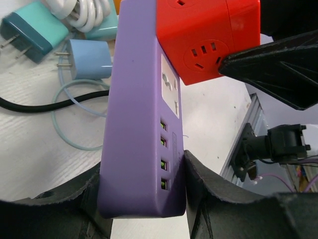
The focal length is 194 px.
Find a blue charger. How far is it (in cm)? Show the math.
Pixel: (90, 59)
Opposite edges: (84, 40), (84, 78)
Apparent size = 78 − 40 = 38 px
Real size ≈ 4.2 cm
Distance = focal length × real size / apparent size = 194 × 4.2 / 38 = 21.4 cm
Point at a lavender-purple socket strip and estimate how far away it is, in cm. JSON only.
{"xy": [139, 124], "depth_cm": 10.2}
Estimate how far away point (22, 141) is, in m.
0.176
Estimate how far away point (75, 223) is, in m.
0.065
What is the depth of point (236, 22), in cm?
11.1
